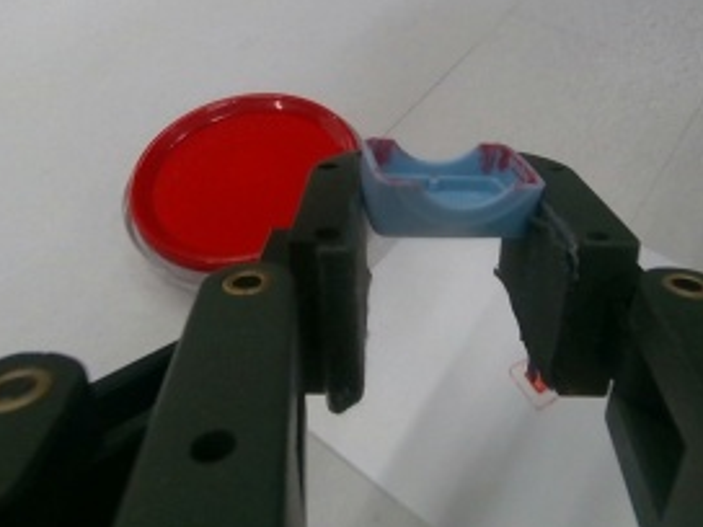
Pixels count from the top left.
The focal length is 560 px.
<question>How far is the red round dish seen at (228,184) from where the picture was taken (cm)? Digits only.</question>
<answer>18.7</answer>
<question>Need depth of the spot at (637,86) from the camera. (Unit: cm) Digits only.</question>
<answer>21.3</answer>
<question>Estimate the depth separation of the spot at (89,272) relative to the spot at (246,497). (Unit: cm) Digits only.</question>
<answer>14.2</answer>
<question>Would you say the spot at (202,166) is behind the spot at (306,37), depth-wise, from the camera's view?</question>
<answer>No.</answer>
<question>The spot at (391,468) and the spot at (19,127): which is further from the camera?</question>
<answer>spot at (19,127)</answer>
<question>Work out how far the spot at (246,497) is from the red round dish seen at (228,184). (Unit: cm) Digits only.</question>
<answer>15.1</answer>
